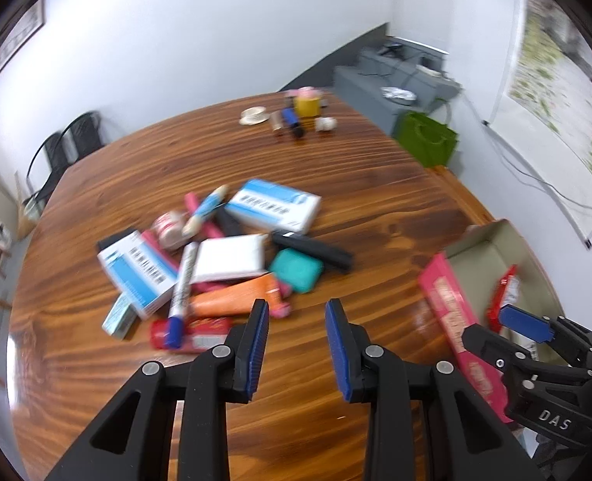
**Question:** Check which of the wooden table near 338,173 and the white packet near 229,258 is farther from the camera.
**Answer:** the wooden table

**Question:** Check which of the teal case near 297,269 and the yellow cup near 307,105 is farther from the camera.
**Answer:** the yellow cup

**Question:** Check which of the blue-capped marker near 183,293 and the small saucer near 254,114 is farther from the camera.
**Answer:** the small saucer

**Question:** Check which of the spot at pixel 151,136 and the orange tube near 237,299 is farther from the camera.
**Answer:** the spot at pixel 151,136

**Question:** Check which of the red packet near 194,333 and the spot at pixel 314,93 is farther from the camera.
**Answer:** the spot at pixel 314,93

